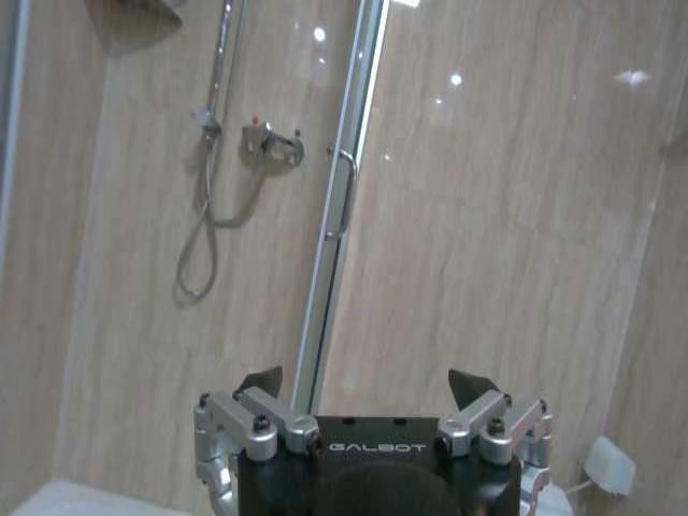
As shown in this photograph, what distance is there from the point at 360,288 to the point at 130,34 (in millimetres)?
937

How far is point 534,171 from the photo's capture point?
120.7 centimetres

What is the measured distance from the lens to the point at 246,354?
3.772 ft

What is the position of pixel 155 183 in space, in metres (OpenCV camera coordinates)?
(-0.607, -0.190, 1.112)

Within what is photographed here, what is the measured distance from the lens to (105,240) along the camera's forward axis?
1097mm

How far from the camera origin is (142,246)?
3.639 feet

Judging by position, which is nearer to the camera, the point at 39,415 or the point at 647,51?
the point at 39,415

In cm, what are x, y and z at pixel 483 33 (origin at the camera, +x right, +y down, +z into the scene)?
(44.9, -57.2, 116.9)

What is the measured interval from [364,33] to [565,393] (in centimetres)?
113.3

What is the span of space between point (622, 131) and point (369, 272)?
0.95 m

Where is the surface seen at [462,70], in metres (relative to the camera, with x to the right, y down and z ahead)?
(0.382, -0.482, 1.174)

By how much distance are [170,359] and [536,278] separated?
1.24 metres

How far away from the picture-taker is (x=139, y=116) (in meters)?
1.10

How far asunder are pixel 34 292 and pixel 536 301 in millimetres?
1535

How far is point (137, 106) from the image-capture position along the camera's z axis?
3.620 feet

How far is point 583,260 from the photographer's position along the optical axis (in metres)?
1.23

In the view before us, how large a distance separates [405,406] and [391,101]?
2.528 ft

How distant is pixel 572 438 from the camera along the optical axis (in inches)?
49.11

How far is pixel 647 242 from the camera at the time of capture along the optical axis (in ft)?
4.02
